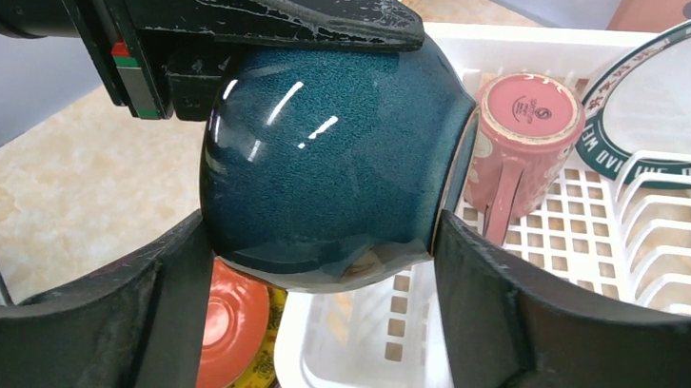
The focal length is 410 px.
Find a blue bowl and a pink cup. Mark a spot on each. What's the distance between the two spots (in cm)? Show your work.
Blue bowl: at (342, 130), depth ≈ 11.3 cm
Pink cup: at (529, 111), depth ≈ 32.8 cm
Offset across the image ≈ 15.5 cm
Depth offset = 32.8 − 11.3 = 21.5 cm
Total distance = √(offset across the image² + depth offset²) = √(15.5² + 21.5²) = 26.5 cm
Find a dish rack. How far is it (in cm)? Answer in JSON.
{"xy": [362, 338], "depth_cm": 36.6}
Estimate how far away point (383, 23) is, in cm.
11.5
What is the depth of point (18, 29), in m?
0.14
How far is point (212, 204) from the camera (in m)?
0.12
